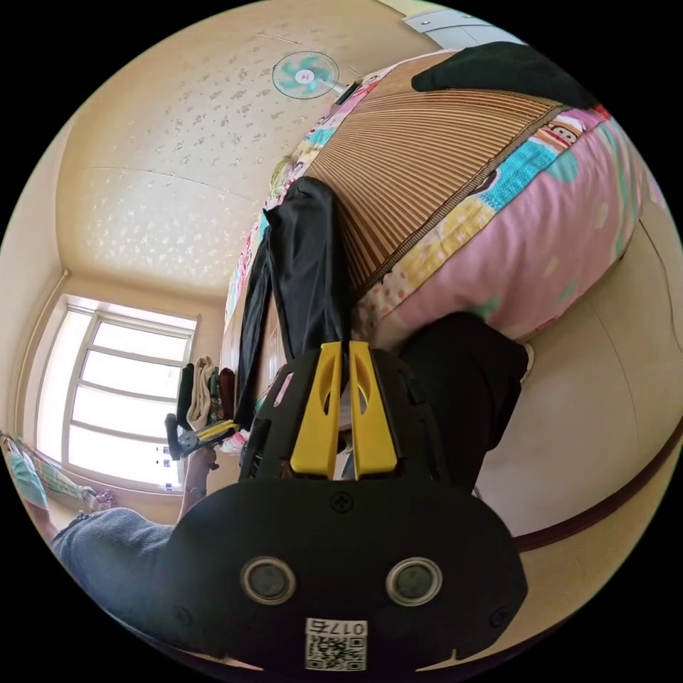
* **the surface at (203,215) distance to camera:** 1.20 m
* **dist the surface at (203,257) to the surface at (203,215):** 0.45 m
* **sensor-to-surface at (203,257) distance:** 1.55 m
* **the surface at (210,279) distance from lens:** 1.81 m
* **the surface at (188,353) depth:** 1.76 m
